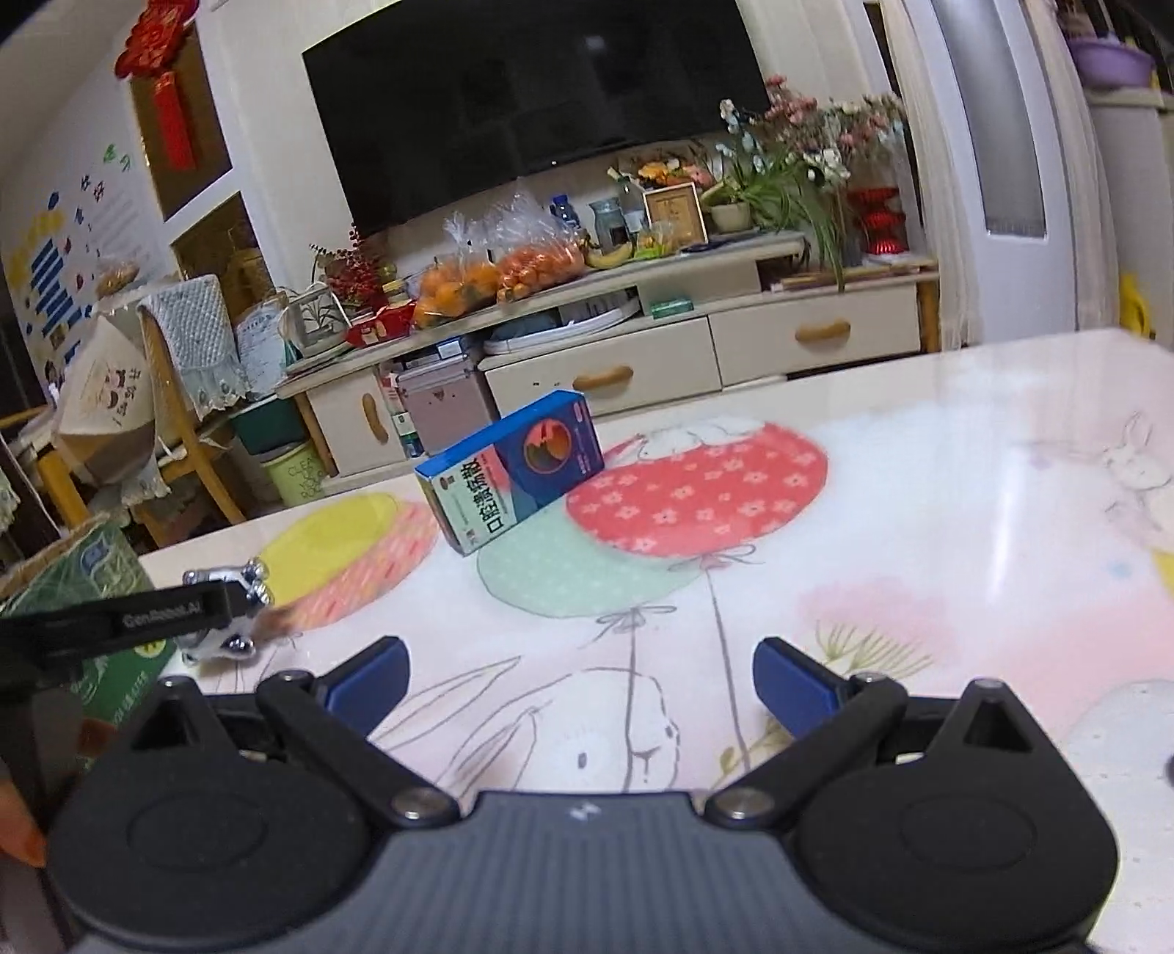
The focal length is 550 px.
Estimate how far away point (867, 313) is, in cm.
113.6
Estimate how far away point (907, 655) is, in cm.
15.8
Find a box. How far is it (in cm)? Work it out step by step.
Pixel: (511, 468)
Opposite edges: (490, 424), (539, 508)
Size in pixels = √((539 − 490)² + (508 − 424)²) = 97 px
Physical size ≈ 5.6 cm
Distance from the camera = focal length × physical size ÷ size in pixels = 550 × 5.6 ÷ 97 = 31.8 cm
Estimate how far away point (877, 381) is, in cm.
33.2
